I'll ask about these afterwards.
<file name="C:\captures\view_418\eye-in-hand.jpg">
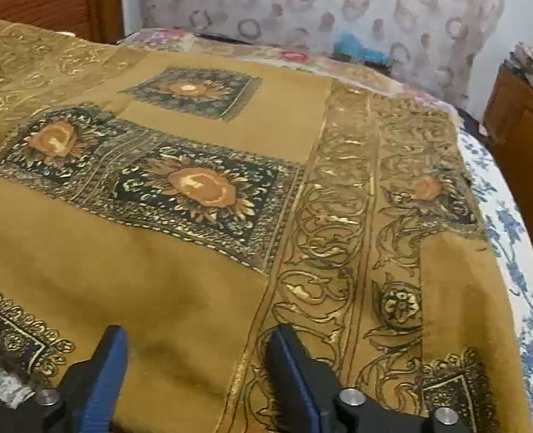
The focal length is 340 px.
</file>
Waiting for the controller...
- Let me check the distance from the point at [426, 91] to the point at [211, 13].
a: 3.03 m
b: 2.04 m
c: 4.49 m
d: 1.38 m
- d: 1.38 m
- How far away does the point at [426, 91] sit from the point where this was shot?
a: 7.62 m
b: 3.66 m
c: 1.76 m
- c: 1.76 m
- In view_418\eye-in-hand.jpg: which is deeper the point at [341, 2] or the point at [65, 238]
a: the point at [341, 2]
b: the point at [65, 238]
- a: the point at [341, 2]
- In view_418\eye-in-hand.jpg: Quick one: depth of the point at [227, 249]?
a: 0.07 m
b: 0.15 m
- b: 0.15 m
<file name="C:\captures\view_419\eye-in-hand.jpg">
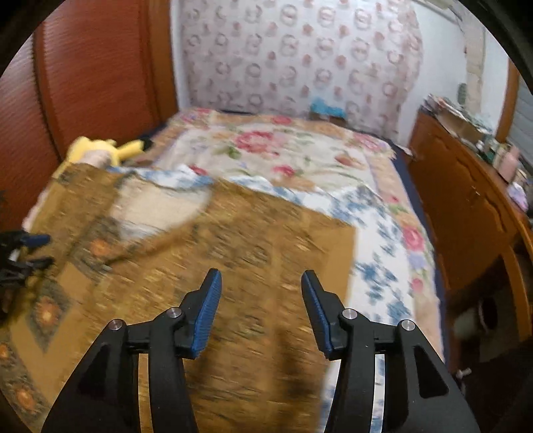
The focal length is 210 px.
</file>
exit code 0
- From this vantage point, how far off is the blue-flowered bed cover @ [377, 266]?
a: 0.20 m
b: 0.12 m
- a: 0.20 m
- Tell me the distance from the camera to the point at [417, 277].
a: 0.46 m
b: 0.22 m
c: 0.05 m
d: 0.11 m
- a: 0.46 m
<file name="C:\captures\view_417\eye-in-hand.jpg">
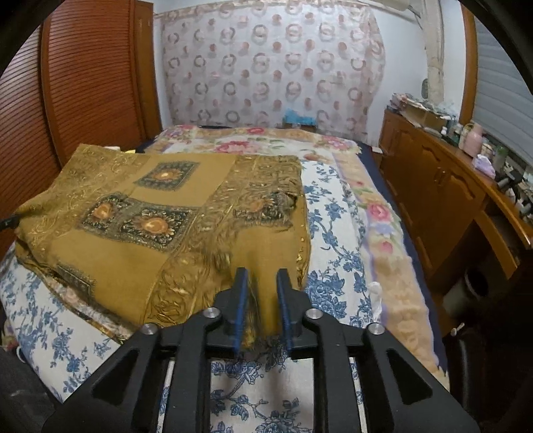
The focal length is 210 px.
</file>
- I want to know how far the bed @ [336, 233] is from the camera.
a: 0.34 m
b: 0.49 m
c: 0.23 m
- c: 0.23 m
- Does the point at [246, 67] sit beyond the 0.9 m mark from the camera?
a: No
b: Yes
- b: Yes
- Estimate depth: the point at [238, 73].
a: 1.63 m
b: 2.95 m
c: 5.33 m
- a: 1.63 m
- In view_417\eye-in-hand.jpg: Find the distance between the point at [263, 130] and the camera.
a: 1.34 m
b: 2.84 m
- a: 1.34 m
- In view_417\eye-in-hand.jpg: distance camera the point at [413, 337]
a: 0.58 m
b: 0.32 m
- b: 0.32 m
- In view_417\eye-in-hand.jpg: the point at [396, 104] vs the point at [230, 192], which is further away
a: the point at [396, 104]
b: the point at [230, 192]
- a: the point at [396, 104]
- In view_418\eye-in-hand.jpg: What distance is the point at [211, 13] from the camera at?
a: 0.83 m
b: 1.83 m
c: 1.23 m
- b: 1.83 m
